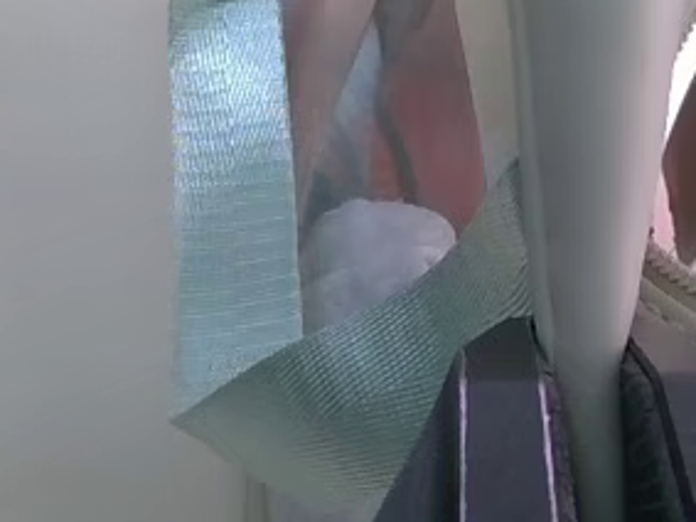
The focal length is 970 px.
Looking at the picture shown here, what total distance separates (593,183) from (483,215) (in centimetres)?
1.5

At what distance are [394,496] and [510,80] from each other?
0.142ft

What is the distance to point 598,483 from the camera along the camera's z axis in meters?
0.075

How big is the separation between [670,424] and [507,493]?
0.014 m

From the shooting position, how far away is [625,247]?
8.4 cm

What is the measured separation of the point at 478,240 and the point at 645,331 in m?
0.023

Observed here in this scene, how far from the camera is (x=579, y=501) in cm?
7.5

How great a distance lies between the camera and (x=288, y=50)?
176 mm

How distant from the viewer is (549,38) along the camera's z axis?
0.297ft

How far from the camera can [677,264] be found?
0.098 meters

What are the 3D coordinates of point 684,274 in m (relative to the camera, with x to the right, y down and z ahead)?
(0.035, 0.001, 0.098)

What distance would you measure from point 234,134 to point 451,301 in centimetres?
8.0

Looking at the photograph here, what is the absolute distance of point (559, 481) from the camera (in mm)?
65

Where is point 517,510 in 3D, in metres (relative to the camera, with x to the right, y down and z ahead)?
(0.011, 0.016, 0.063)

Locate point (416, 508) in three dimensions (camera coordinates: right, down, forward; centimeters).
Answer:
(0.5, 1.7, 6.7)

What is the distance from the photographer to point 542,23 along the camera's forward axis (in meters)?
0.091

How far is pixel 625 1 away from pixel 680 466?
4.8 centimetres

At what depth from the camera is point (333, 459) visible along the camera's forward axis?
0.124m
